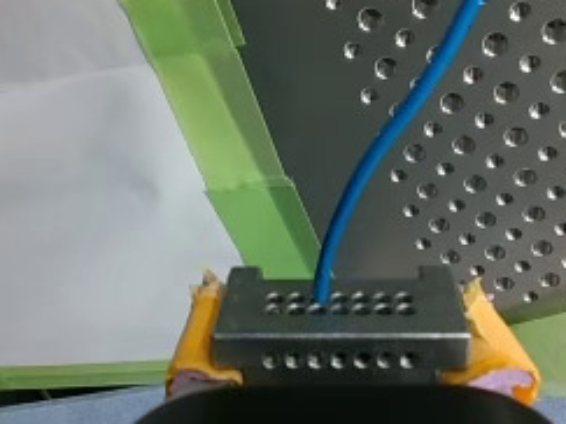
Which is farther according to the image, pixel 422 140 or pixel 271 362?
pixel 422 140

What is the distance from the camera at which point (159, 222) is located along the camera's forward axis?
1.169 feet

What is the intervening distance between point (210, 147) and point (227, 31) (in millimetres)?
60

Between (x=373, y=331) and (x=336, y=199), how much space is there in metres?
0.21

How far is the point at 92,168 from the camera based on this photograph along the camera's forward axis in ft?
1.13

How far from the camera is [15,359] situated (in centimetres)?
49.8

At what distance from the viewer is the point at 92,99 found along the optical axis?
31.5cm

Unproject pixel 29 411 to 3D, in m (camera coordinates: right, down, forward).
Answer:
(-0.177, 0.140, 0.506)

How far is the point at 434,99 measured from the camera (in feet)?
0.87

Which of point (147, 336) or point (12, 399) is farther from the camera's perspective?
point (12, 399)

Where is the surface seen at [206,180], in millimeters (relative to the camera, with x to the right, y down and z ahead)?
(-35, -15, 327)

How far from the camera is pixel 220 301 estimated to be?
0.387ft

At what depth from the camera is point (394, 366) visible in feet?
0.35

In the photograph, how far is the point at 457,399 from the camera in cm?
8.5

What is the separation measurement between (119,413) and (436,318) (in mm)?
422

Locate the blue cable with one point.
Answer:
(387, 133)

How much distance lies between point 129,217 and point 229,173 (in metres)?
0.07

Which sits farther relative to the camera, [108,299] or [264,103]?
[108,299]
